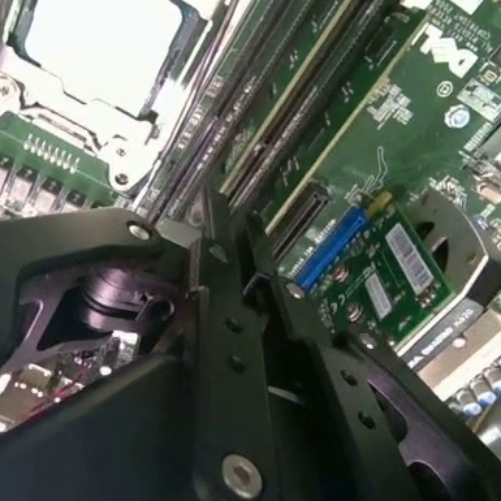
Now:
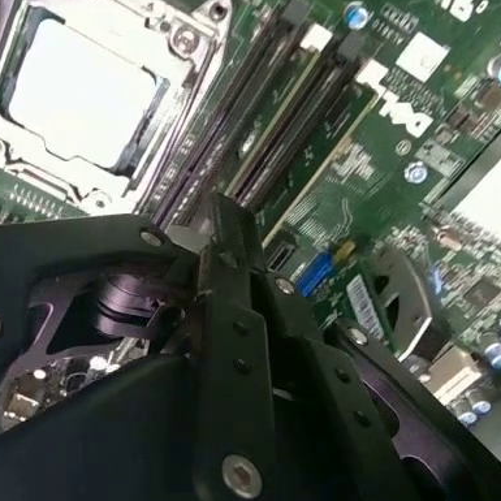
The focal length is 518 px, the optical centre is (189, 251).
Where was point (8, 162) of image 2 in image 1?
[23, 106]
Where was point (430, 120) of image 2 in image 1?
[474, 58]
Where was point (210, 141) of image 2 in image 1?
[239, 82]
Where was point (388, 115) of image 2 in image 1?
[430, 52]
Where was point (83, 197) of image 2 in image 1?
[103, 145]
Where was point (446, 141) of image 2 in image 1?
[491, 81]
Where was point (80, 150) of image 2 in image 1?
[100, 92]
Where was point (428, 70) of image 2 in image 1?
[475, 1]
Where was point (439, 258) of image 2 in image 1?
[478, 211]
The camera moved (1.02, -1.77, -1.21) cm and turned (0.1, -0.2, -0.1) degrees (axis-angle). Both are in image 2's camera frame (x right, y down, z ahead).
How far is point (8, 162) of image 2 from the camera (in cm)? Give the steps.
Match in image 1: (23, 106)
Lens distortion: small
Corrected for the turn = (23, 106) rotated by (-0.1, 0.2, 0.1) degrees = (25, 107)
Parallax in y = 107 - 162 = -55 px
Pixels from centre = 107 - 251 = -144 px
Depth = (focal length · move down - pixels from centre · move ahead) / parallax = (518 · (-1.77) - (-144) · (-1.21)) / (-55) = (-916.86 - 174.24) / (-55) = -1091.1 / (-55) = 19.8 cm
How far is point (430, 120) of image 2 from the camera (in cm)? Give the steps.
Match in image 1: (474, 58)
Lens distortion: small
Corrected for the turn = (474, 58) rotated by (-0.1, 0.2, 0.1) degrees = (477, 59)
Parallax in y = 59 - 120 = -61 px
Pixels from centre = 59 - 251 = -192 px
Depth = (focal length · move down - pixels from centre · move ahead) / parallax = (518 · (-1.77) - (-192) · (-1.21)) / (-61) = (-916.86 - 232.32) / (-61) = -1149.18 / (-61) = 18.8 cm
